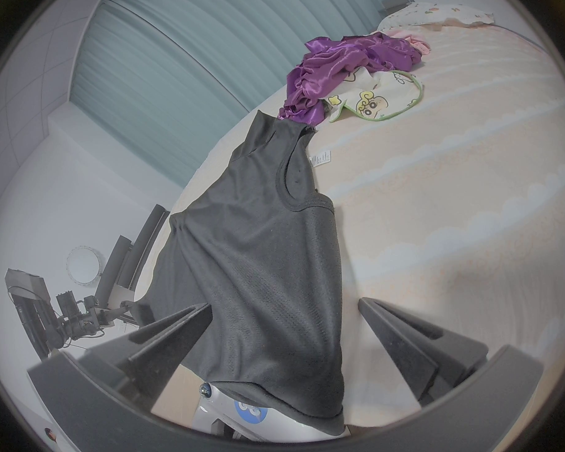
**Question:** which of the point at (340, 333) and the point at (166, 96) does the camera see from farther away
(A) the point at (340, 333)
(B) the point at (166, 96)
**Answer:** B

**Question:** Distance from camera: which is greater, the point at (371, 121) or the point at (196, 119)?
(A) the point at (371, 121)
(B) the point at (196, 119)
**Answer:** B

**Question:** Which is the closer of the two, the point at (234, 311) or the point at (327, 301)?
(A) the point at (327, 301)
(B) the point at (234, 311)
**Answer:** A

